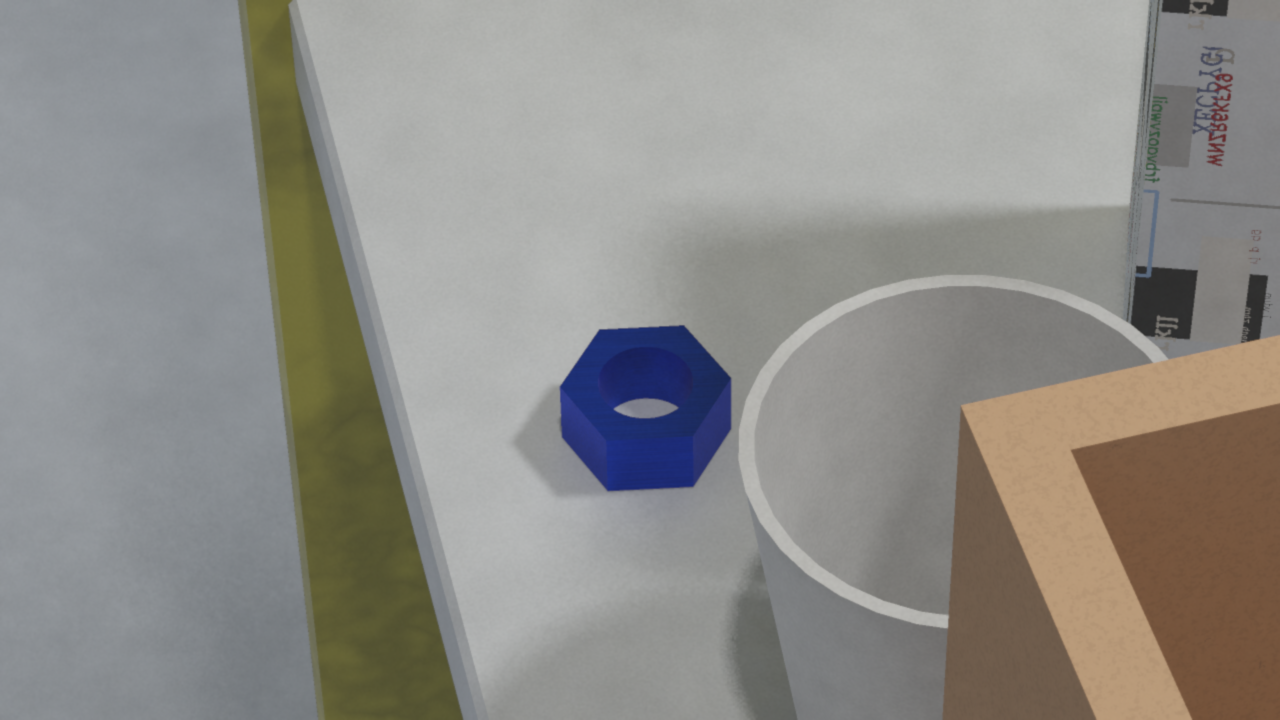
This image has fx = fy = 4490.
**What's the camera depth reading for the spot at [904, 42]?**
105.8 centimetres

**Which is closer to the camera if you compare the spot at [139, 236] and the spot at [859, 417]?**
the spot at [859, 417]

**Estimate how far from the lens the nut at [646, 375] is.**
97.9 centimetres

